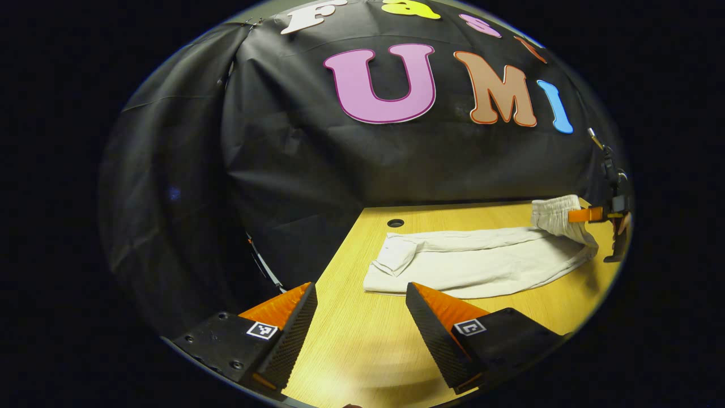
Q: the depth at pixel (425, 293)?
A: Estimated at 11.4 cm.
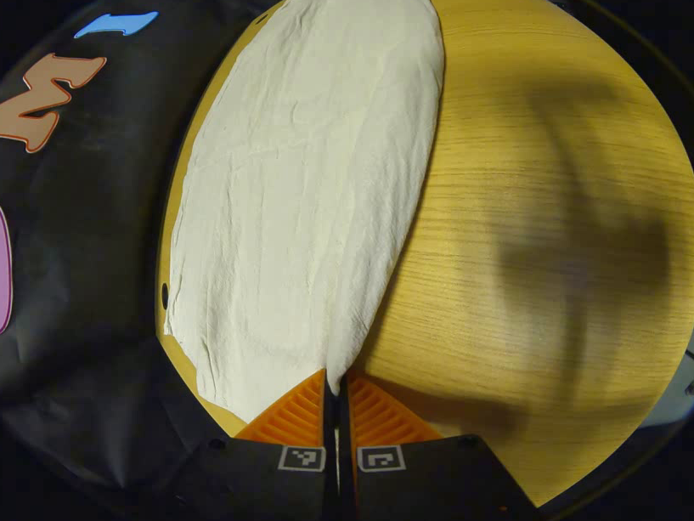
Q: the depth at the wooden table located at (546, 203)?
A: Estimated at 8.0 cm.
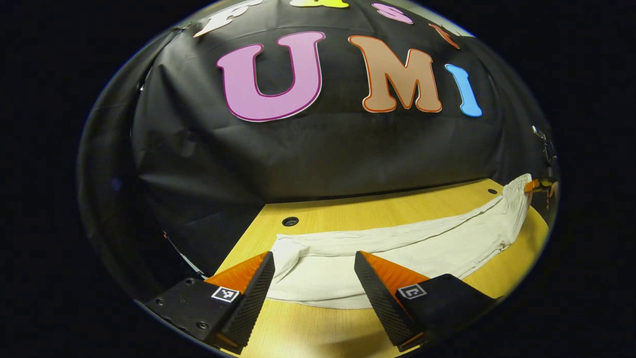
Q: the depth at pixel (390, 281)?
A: Estimated at 8.0 cm.
